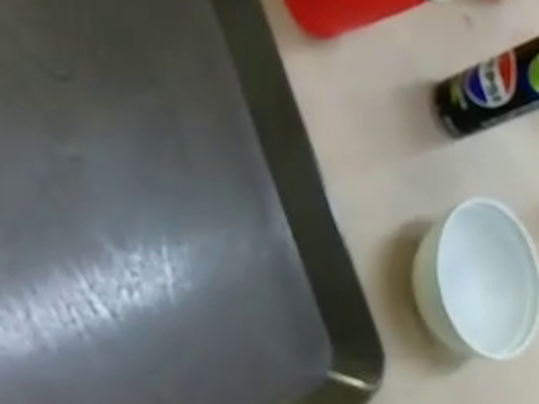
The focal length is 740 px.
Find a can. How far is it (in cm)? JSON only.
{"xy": [527, 78], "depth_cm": 53.1}
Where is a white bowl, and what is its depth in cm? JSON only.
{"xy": [476, 259], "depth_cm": 54.5}
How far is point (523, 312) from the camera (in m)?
0.54
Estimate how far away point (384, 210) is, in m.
0.53
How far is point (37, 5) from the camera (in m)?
0.39
